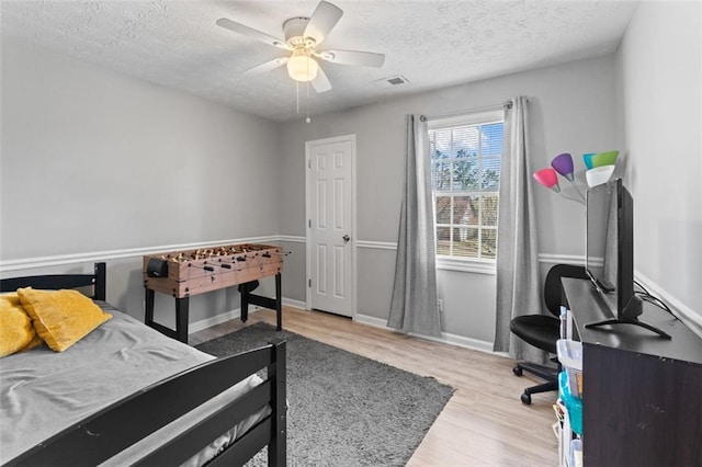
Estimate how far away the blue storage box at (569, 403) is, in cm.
124.1
